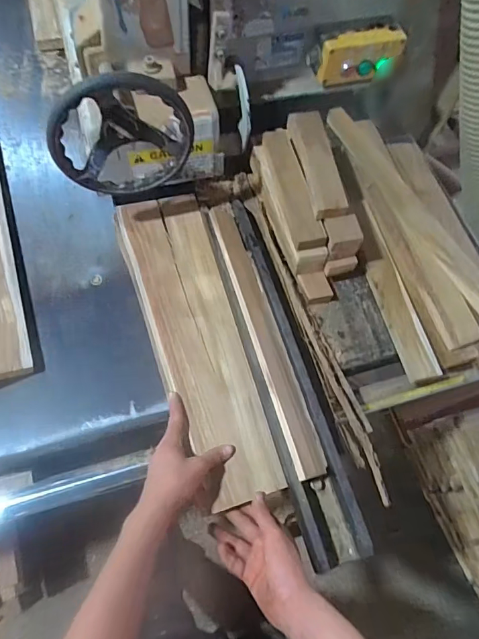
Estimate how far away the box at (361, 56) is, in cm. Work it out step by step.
Edge pixels: (319, 63), (405, 47)
Physical span ≈ 15.6 cm
Span in pixels = sqrt((405 - 319)^2 + (63 - 47)^2) = 87 px
Focal length ≈ 430 px
Distance = focal length * physical span / span in pixels = 430 * 15.6 / 87 = 77.1 cm
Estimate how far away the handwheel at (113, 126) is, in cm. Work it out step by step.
Edge pixels: (46, 133), (194, 133)
Physical span ≈ 20.7 cm
Span in pixels = 194 - 46 = 148 px
Distance = focal length * physical span / span in pixels = 430 * 20.7 / 148 = 60.1 cm
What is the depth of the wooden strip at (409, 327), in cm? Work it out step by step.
Edge pixels: (375, 260), (428, 381)
Physical span ≈ 22.1 cm
Span in pixels = sqrt((428 - 375)^2 + (381 - 260)^2) = 132 px
Distance = focal length * physical span / span in pixels = 430 * 22.1 / 132 = 72.0 cm
